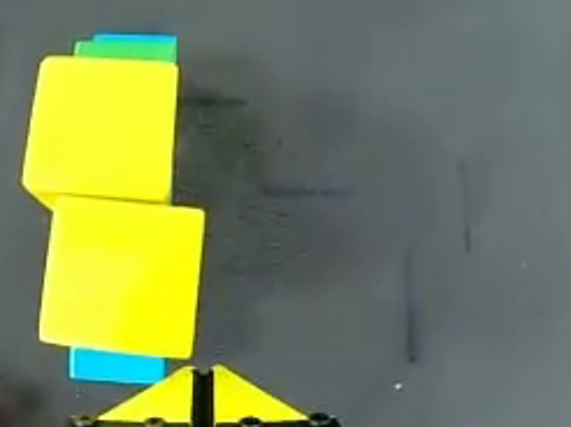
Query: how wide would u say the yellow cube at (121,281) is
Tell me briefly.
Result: About 1.2 inches.
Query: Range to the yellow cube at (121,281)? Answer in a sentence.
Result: Its depth is about 3.6 inches.
